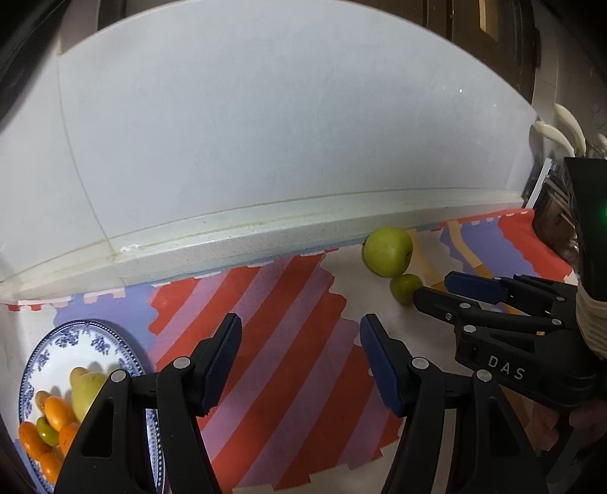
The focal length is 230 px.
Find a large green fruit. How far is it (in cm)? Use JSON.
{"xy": [389, 247], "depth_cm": 19.9}
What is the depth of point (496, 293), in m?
0.12
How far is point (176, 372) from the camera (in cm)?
6.8
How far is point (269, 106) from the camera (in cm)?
14.4
